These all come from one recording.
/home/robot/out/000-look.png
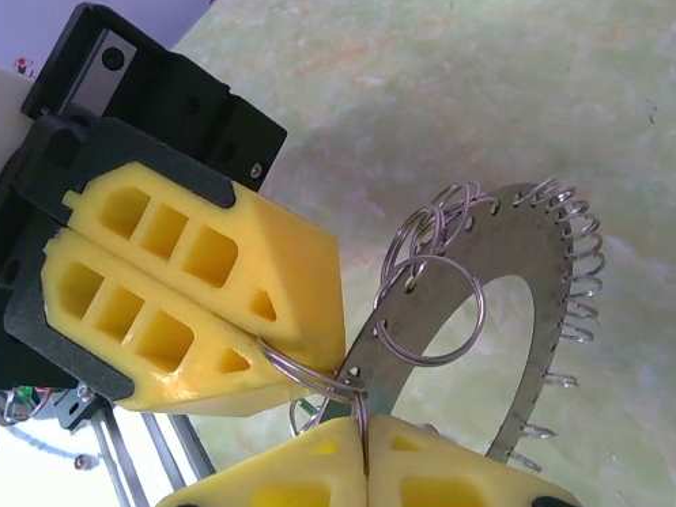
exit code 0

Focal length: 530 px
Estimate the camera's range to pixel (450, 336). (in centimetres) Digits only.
29.8
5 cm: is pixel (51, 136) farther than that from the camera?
Yes
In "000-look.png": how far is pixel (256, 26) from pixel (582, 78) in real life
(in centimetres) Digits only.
34.7
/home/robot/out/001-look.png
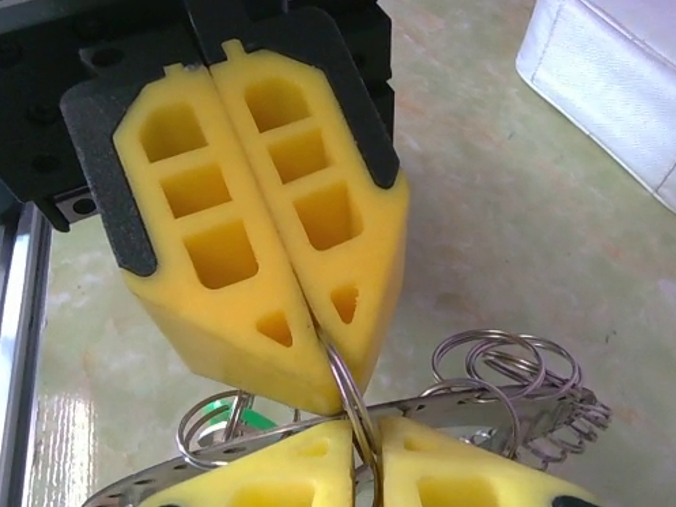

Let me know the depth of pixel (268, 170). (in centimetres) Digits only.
9.3
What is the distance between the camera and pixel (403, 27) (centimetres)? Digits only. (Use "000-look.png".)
43.0
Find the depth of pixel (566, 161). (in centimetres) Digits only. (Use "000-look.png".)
30.8
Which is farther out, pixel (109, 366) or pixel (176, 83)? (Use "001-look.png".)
pixel (109, 366)
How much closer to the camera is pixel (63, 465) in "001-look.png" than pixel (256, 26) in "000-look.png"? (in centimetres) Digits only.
27.3
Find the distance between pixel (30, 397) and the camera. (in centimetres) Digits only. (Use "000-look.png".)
45.4
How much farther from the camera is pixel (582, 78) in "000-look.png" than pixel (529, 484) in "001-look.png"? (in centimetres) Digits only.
25.9
